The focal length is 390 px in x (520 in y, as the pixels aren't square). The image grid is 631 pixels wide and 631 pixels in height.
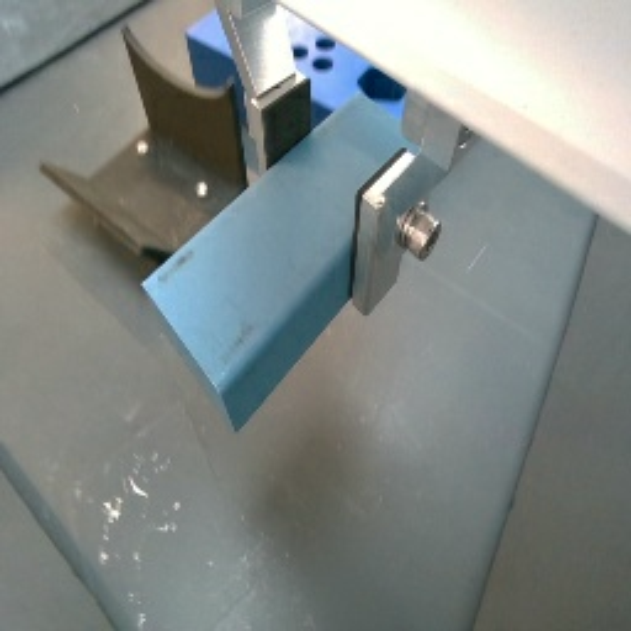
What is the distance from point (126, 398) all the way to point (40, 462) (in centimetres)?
5.4

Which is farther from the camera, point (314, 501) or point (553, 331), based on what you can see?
point (553, 331)

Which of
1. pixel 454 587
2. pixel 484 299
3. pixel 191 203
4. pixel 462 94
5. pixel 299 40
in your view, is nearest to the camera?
pixel 462 94

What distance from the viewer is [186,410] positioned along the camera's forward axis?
9.47 inches

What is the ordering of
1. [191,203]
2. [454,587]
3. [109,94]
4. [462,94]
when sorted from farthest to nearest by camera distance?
[109,94], [191,203], [454,587], [462,94]

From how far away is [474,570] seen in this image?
0.646 feet

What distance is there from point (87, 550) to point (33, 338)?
12.7 centimetres

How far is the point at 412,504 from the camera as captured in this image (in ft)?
0.697

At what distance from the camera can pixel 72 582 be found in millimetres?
189

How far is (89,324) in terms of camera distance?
0.891ft

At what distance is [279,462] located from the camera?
22.5 cm

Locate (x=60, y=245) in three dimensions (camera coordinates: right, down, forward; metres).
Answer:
(-0.199, -0.042, 0.306)

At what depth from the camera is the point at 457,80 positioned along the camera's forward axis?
6.3cm

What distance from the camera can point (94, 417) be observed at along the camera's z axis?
24.0 cm

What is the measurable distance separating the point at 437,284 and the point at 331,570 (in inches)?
6.46

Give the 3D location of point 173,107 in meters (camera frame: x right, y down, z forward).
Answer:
(-0.113, -0.131, 0.320)

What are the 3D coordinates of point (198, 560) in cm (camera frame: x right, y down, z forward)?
(-5.8, 9.7, 20.2)

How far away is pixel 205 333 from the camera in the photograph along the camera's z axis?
0.352 ft

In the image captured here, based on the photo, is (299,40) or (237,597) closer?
(237,597)

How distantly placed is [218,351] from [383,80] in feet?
0.943

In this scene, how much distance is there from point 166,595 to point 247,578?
42 mm

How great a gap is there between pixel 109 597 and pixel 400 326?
0.207m

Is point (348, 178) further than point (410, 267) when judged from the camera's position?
No
